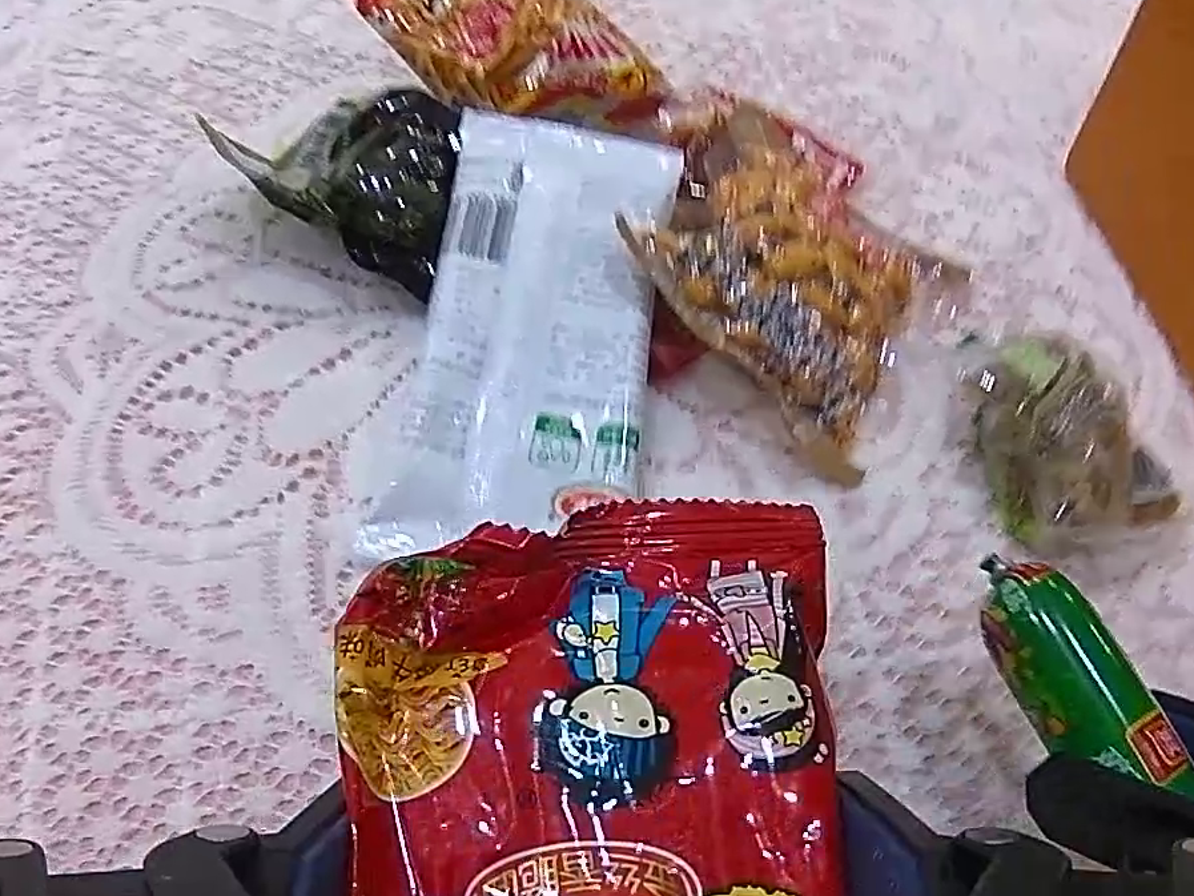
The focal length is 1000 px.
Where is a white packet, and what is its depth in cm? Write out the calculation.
Pixel: (533, 320)
Endpoints: (423, 341), (646, 374)
Size in pixels = sqrt((646 - 423)**2 + (374 - 341)**2) = 225 px
Physical size ~ 5.5 cm
Distance from the camera = focal length * physical size / size in pixels = 1000 * 5.5 / 225 = 24.4 cm
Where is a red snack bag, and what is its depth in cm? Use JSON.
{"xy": [594, 771], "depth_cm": 12.8}
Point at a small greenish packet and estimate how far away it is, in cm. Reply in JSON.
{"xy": [1058, 446], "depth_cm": 23.7}
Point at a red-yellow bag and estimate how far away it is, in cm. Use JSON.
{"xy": [511, 39], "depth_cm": 27.9}
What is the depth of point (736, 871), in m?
0.122
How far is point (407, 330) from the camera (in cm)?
26.3
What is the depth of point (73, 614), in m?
0.208
